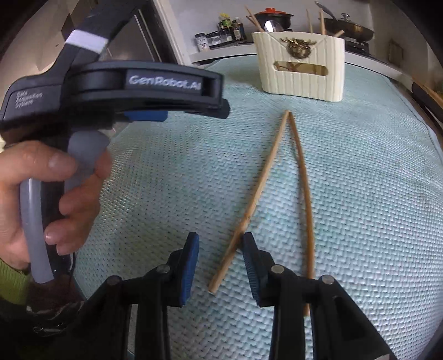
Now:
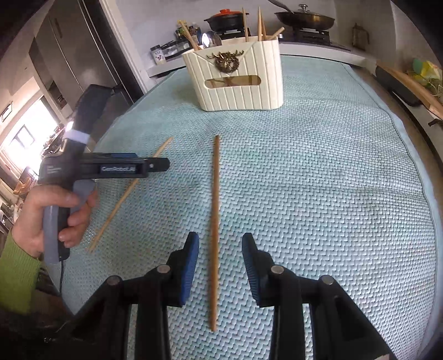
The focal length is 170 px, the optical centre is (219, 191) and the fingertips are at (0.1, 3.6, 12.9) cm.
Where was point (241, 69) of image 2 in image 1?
[311, 57]
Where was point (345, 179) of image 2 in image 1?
[402, 170]
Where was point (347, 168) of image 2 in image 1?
[403, 162]
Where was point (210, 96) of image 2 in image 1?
[277, 78]
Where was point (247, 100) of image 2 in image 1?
[312, 88]
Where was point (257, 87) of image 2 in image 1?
[323, 77]
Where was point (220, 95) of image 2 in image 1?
[286, 79]
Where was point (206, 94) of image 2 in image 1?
[273, 76]
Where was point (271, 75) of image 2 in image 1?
[338, 69]
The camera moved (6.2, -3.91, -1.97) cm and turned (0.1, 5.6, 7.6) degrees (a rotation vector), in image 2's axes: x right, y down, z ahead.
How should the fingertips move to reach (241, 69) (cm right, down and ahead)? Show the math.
Match in image 1: (311, 57)
Lens distortion: too large to triangulate
Estimated depth ≈ 19.6 cm
Right of the camera ≈ 3.2 cm
Down from the camera ≈ -17.5 cm
Offset = (right, down, depth) − fingertips = (3.2, -17.5, 19.6) − (0.1, 3.6, 12.9) = (3.1, -21.1, 6.7) cm
If I closed now, would that point be between the fingertips? no
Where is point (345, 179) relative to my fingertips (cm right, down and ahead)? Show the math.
Match in image 1: (402, 170)
Lens distortion: too large to triangulate
Estimated depth ≈ 14.5 cm
Right of the camera ≈ 13.5 cm
Down from the camera ≈ -1.3 cm
Offset = (right, down, depth) − fingertips = (13.5, -1.3, 14.5) − (0.1, 3.6, 12.9) = (13.4, -4.9, 1.6) cm
If I closed now, would that point be between the fingertips? no
